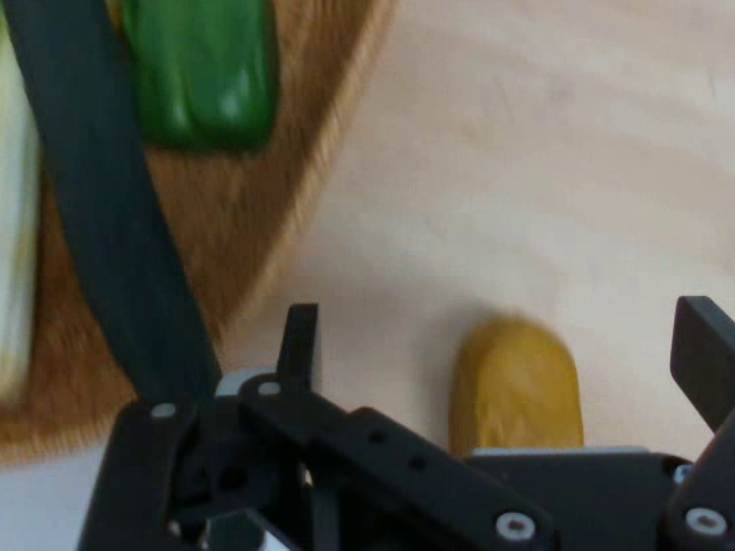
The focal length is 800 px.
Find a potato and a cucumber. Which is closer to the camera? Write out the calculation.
Potato: at (516, 385), depth ≈ 36.5 cm
Cucumber: at (91, 168), depth ≈ 29.7 cm
Depths: 29.7 < 36.5
Answer: cucumber
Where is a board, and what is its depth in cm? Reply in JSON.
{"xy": [575, 114], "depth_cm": 42.3}
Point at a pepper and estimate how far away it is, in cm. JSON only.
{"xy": [200, 54], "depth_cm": 33.8}
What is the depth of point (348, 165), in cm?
41.9
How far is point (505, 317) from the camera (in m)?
0.403
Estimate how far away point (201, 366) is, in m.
0.291
